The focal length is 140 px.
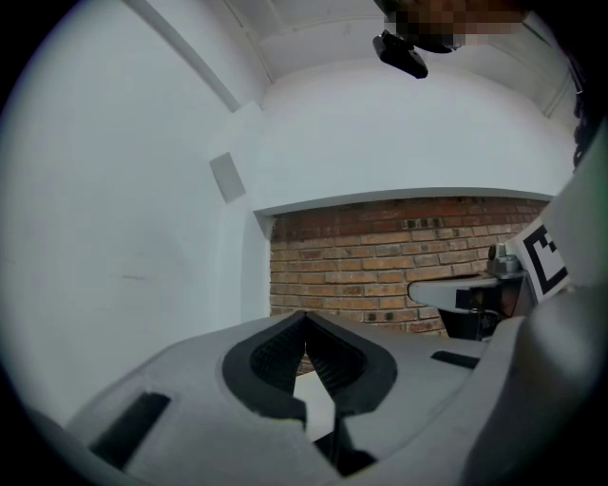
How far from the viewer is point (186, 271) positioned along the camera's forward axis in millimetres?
472

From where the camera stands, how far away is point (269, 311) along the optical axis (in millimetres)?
723

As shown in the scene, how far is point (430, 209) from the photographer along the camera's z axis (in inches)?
21.95

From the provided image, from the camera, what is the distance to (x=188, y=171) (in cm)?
49.0

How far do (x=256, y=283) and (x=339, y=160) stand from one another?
2.333ft

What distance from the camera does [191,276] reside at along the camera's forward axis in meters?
0.489

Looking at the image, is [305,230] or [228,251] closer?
[228,251]

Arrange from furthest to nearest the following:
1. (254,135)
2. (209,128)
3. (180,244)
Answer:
1. (254,135)
2. (209,128)
3. (180,244)

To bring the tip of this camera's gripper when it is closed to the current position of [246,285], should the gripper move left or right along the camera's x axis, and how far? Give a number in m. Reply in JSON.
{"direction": "left", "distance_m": 0.268}

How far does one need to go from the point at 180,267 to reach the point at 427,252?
104.5 centimetres

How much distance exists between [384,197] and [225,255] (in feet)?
2.560

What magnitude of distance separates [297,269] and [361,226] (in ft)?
1.254

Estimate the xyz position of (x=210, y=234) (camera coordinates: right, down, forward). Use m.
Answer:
(-0.437, -0.025, 0.603)

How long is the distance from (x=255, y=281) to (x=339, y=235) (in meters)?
0.473

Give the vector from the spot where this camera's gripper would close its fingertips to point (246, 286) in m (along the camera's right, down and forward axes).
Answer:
(-0.268, 0.157, 0.501)

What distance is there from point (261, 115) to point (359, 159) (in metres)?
0.795

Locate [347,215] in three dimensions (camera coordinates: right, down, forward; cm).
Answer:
(21.9, -12.3, 69.6)

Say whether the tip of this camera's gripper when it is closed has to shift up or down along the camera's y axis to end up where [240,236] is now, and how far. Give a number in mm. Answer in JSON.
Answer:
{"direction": "up", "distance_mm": 70}

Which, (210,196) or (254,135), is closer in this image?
(210,196)

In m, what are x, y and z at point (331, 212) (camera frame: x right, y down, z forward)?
(0.143, -0.147, 0.728)

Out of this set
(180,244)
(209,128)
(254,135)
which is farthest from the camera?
(254,135)

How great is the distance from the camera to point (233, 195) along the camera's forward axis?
0.680m

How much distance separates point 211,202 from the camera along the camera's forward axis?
61.8 centimetres

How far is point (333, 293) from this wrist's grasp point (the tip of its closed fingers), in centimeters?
57.8

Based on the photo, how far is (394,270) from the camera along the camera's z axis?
57.0cm

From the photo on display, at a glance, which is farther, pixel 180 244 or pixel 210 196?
pixel 210 196

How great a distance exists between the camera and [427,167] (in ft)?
1.523
